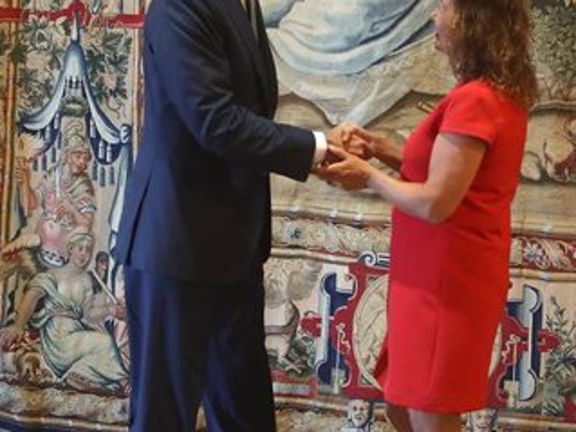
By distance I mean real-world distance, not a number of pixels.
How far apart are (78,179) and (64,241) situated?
7.8 inches

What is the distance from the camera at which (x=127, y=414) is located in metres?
5.61

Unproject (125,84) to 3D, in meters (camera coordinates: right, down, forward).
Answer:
(-0.50, -0.41, 5.59)

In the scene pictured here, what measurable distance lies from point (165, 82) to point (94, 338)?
1.43m

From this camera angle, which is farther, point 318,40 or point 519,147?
point 318,40

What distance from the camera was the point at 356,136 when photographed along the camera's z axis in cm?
461

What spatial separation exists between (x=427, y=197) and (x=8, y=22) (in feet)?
6.28

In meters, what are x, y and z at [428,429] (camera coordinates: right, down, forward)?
(0.34, 0.52, 4.38)

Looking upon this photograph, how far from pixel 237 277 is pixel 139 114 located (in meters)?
1.17

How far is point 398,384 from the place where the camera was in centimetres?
439

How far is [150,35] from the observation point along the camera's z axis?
450 centimetres

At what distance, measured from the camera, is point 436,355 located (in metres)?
4.33

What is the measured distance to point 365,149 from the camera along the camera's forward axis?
15.2 ft

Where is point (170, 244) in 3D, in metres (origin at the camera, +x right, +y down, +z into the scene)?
(-0.29, 0.07, 4.47)

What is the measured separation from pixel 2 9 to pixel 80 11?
25 centimetres

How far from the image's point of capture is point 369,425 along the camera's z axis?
541cm

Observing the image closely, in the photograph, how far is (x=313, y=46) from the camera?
541cm

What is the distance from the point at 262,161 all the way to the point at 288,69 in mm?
1074

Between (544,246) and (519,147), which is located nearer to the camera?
(519,147)

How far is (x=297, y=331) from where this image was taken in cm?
548
